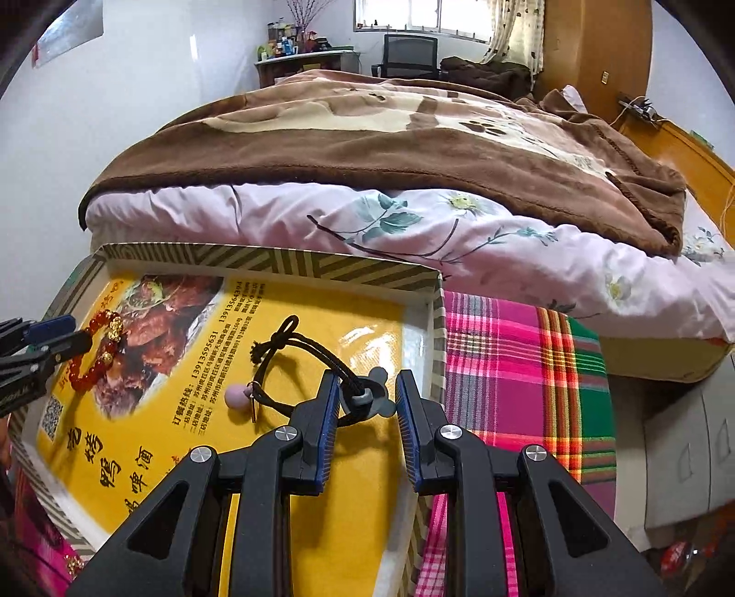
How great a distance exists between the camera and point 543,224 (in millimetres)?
330

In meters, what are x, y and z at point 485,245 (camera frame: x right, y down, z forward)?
(0.144, -0.076, 0.313)

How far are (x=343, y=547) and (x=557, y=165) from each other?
78.6 centimetres

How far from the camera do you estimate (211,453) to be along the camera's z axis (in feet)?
0.198

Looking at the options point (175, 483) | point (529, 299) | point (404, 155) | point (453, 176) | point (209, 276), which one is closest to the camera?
point (175, 483)

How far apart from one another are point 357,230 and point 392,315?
0.199m

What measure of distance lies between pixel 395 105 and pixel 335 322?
80.5 centimetres

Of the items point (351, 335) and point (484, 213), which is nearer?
point (351, 335)

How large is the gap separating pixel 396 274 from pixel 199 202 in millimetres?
396

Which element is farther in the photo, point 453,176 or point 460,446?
point 453,176

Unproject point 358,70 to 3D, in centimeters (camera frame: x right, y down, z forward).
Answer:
(-5.7, -193.5, 168.9)

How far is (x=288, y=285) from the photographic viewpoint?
186 mm

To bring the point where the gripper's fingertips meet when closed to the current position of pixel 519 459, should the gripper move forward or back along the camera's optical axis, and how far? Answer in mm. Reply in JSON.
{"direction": "back", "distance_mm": 68}

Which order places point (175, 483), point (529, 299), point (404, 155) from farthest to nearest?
point (404, 155), point (529, 299), point (175, 483)

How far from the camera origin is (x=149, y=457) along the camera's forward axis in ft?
0.367

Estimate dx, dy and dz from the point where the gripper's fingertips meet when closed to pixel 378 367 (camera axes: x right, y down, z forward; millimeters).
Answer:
(5, -6, 15)

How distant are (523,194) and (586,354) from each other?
1.168 ft

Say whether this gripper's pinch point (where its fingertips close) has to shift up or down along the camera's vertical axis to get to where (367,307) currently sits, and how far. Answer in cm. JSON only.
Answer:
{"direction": "up", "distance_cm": 3.7}

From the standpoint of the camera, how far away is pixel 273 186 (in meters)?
0.384

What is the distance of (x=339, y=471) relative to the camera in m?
0.120

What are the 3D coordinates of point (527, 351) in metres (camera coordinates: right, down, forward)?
(0.105, 0.028, 0.161)

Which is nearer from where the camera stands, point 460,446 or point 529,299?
point 460,446

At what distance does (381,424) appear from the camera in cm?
13.5

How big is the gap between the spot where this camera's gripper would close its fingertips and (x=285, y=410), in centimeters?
4.1

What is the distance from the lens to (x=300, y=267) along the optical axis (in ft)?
0.575

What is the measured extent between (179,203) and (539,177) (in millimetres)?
695

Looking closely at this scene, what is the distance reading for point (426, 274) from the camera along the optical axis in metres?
0.158
